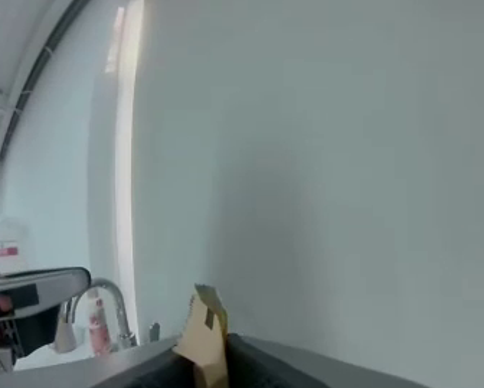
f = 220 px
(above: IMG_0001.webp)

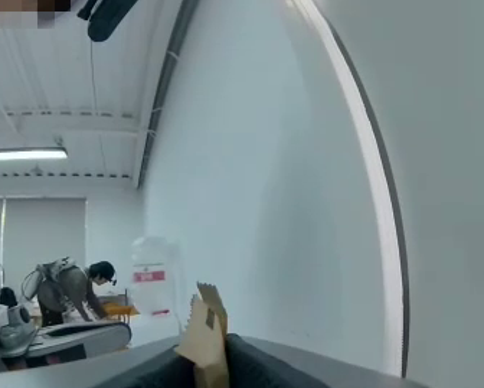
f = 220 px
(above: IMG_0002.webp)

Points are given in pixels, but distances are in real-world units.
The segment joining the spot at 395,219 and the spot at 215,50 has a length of 38 inches.
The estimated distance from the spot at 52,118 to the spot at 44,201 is 87 inches.
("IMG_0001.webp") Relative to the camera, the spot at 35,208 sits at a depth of 41 inches.
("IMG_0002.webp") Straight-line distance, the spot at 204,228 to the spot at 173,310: 29 inches.
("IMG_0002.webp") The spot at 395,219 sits 15 inches from the camera.
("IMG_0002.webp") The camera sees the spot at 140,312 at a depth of 46 inches.
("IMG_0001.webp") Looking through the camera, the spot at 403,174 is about 16 inches away.
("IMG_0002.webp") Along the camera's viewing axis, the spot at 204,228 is 35 inches out.
